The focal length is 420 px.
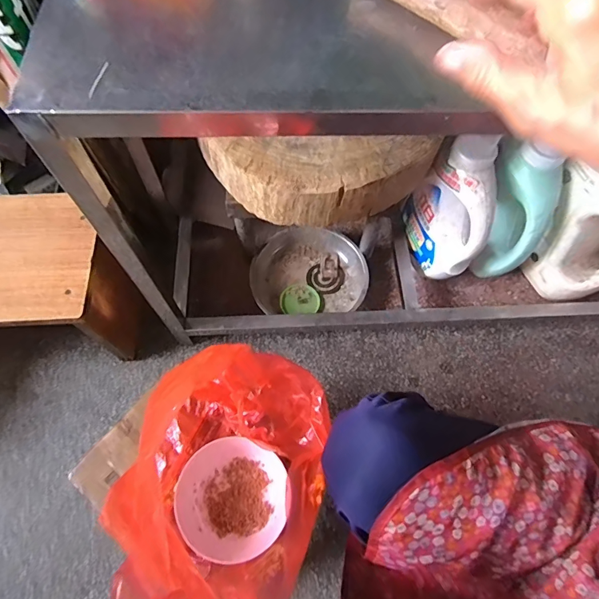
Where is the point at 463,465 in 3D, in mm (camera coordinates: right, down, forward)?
(128, 130, 326)

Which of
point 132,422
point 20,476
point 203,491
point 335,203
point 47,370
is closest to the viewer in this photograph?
point 203,491

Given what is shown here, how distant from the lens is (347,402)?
0.710 metres

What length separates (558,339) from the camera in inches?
30.41

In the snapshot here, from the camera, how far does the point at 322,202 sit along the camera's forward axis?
21.54 inches

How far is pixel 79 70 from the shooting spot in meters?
0.299

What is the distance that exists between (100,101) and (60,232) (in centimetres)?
35.0

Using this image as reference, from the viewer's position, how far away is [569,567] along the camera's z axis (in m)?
0.355

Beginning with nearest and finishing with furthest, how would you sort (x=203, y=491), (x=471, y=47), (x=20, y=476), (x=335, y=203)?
(x=471, y=47), (x=203, y=491), (x=335, y=203), (x=20, y=476)

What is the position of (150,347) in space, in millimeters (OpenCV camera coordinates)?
(-259, 83, 722)

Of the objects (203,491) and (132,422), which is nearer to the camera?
(203,491)

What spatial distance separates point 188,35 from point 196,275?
0.495 metres

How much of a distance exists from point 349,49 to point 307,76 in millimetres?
44

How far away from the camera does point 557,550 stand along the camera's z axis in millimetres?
366

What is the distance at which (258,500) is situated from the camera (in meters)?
0.452

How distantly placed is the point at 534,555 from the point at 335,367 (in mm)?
407

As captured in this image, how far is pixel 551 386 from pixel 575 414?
58 millimetres

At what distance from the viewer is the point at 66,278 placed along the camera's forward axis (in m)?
0.546

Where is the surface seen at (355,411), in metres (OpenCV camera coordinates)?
(0.048, 0.095, 0.356)

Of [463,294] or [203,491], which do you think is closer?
[203,491]

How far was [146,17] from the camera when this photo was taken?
33.5 cm

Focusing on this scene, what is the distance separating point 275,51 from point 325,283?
0.502m

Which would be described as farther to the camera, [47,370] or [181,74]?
[47,370]
